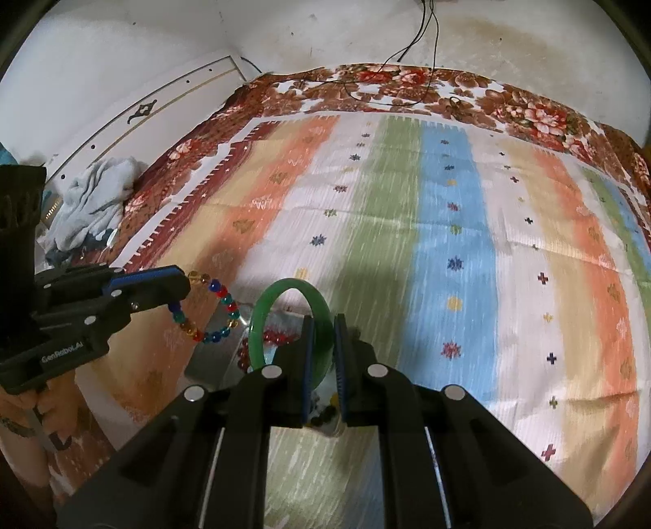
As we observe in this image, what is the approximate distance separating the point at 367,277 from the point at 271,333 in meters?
0.133

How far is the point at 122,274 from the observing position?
124 millimetres

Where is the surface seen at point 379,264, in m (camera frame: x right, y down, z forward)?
(0.069, 0.001, 0.315)

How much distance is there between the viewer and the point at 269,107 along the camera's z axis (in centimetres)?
75.1

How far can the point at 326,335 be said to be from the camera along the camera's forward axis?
0.117m

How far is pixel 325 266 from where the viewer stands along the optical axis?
0.324m

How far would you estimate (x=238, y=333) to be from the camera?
269mm

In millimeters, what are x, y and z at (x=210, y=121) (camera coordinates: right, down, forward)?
(-450, -554, 782)

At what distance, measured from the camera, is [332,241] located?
34.8cm

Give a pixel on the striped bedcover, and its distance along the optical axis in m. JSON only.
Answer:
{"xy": [448, 244], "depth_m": 0.316}

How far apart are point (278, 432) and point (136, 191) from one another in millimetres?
733

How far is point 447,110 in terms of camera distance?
0.600m

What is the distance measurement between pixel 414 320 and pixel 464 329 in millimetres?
59

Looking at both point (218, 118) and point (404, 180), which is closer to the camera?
point (404, 180)

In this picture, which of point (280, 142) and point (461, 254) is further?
point (280, 142)

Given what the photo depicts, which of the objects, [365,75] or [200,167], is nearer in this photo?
[200,167]

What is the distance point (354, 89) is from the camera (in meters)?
0.725

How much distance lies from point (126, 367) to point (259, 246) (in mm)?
284
